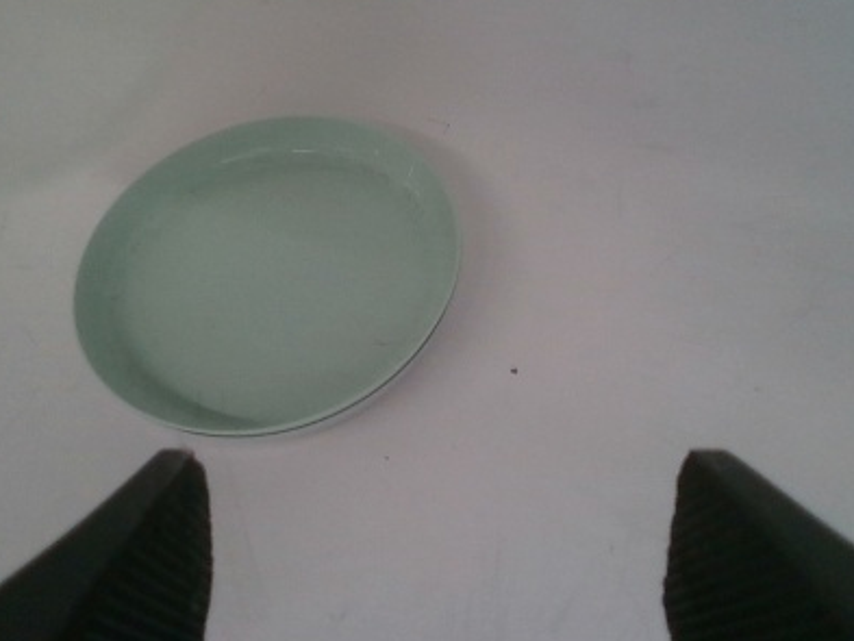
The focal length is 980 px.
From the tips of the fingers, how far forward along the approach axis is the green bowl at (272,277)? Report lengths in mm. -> 350
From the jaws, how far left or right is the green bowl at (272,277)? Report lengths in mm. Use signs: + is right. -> -66
